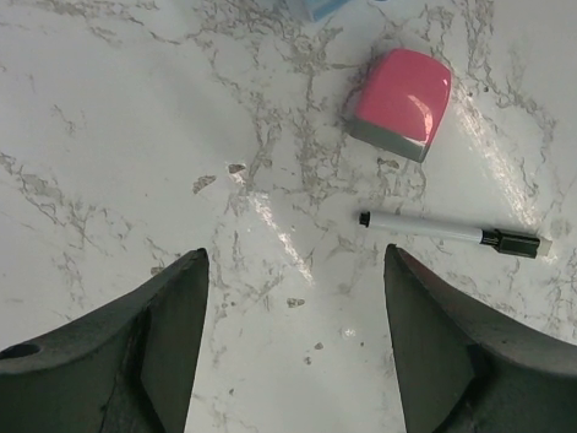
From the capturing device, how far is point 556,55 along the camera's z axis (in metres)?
0.257

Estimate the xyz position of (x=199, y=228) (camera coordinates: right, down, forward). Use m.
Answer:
(-0.053, 0.007, 0.288)

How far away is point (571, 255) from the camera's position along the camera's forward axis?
28.8 cm

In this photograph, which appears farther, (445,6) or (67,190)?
(67,190)

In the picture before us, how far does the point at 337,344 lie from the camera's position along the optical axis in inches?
12.07

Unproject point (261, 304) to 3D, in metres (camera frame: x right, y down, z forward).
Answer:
(-0.017, 0.054, 0.300)

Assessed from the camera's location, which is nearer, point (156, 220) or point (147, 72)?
point (147, 72)

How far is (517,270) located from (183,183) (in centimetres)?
20.8

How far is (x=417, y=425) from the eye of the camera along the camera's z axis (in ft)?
0.360

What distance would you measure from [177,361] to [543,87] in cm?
24.9

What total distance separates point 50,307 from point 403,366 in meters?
0.255

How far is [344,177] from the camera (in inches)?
10.94

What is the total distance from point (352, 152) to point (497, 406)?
21.9 centimetres

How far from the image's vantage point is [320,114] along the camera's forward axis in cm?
26.9

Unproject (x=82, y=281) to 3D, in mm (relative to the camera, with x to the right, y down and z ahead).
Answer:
(-126, 40, 299)

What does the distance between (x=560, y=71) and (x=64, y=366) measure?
0.934 feet

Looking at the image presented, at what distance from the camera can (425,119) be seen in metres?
0.246

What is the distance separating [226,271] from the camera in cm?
29.5

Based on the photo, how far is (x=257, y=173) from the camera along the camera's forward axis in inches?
10.97

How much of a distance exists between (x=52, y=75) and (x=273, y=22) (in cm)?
12.7
